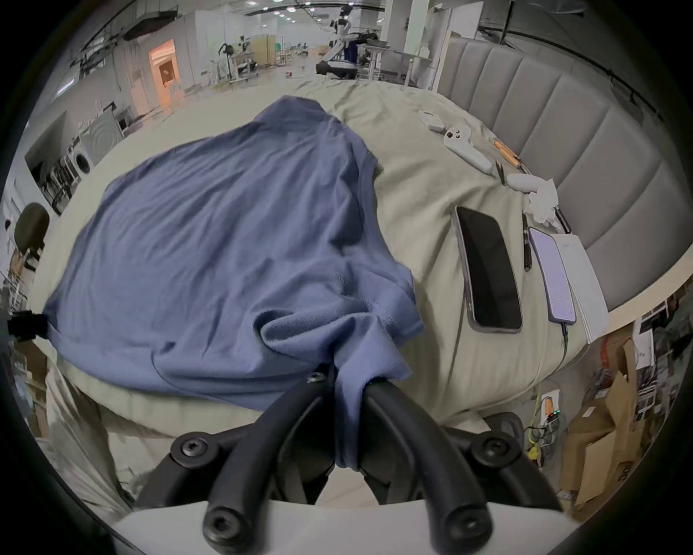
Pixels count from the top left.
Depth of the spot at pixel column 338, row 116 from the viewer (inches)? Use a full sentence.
Looking through the camera, the spot at pixel column 338, row 116 is about 14.4 inches away.

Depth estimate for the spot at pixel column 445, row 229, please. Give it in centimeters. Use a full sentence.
In this image, the depth of the spot at pixel column 445, row 229 is roughly 22.3 centimeters.

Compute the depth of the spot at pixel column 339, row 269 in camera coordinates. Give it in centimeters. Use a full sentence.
The spot at pixel column 339, row 269 appears at a camera distance of 17.3 centimeters.

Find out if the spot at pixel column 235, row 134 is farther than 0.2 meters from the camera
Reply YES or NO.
YES

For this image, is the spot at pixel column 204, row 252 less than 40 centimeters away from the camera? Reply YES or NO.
YES

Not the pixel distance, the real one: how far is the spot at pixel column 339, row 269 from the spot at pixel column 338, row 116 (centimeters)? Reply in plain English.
Straight-line distance, the spot at pixel column 339, row 269 to the spot at pixel column 338, row 116: 40.3 centimeters.

